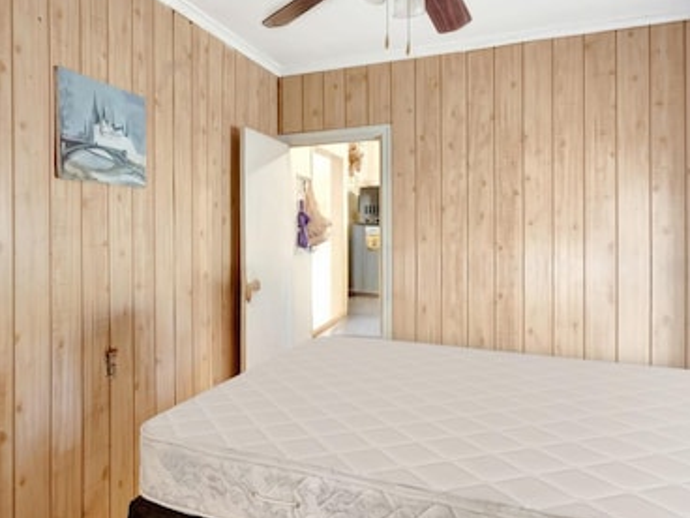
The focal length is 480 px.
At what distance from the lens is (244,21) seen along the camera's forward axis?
8.49 ft

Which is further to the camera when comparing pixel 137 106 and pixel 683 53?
pixel 683 53

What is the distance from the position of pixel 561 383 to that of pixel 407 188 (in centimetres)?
177

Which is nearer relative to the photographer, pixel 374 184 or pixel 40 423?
pixel 40 423

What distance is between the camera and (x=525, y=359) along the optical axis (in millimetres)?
2060

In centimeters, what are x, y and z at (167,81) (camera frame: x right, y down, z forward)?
(-89, -89, 225)

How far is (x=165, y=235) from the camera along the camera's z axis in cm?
232

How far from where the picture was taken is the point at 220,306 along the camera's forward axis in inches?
113

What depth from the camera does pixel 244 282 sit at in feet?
9.44

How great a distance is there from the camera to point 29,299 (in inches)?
62.2

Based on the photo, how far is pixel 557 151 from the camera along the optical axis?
9.85ft

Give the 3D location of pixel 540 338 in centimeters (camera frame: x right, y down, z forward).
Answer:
(113, 45, 312)

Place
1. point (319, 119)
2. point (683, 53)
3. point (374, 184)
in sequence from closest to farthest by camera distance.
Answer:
1. point (683, 53)
2. point (319, 119)
3. point (374, 184)

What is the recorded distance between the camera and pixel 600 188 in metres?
2.97

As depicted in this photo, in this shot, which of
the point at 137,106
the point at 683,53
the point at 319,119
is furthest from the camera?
the point at 319,119

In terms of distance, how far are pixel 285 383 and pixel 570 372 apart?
1025 millimetres

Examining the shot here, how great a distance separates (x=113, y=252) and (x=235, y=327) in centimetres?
118

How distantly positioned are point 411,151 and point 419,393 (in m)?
2.00

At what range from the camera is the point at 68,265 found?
1.74 meters

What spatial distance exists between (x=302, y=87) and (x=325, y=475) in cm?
292

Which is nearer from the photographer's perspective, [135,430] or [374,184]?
[135,430]

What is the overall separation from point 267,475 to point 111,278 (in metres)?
1.25

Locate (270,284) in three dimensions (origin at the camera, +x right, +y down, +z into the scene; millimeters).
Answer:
(-506, 158, 3176)
